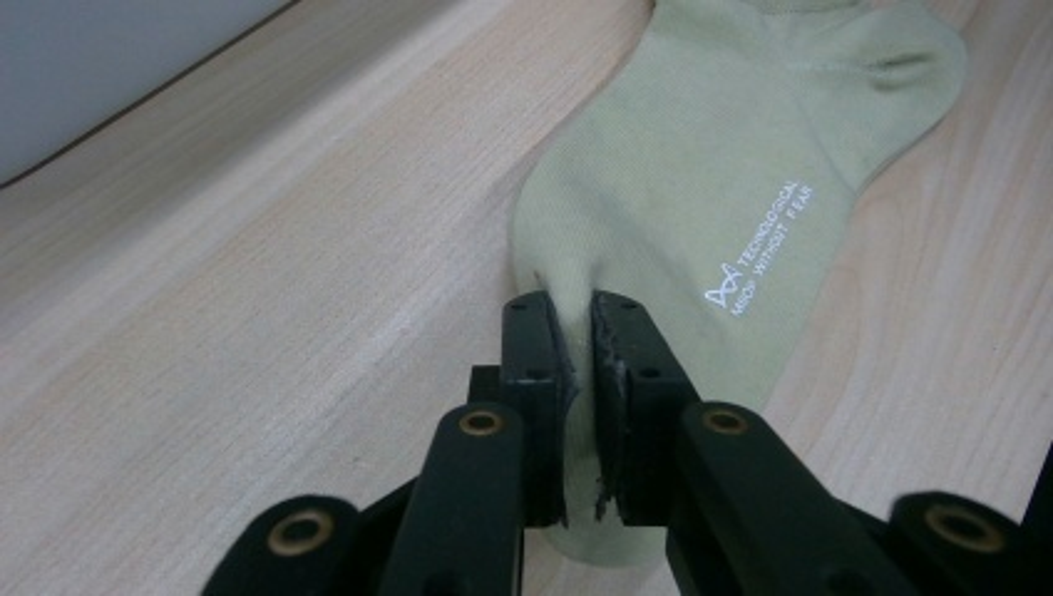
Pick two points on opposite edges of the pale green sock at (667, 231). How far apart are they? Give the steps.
Physical size ~ 7.9 cm
Opposite edges: (543, 154), (807, 318)
Size in pixels = sqrt((807 - 543)**2 + (318 - 154)**2) = 311 px
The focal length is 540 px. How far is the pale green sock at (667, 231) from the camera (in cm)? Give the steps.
Depth = focal length * physical size / size in pixels = 540 * 7.9 / 311 = 13.7 cm
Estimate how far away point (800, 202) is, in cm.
14.7
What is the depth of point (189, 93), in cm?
14.6
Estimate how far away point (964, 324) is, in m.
0.147
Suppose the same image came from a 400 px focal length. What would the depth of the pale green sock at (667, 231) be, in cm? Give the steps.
Depth = focal length * physical size / size in pixels = 400 * 7.9 / 311 = 10.2 cm
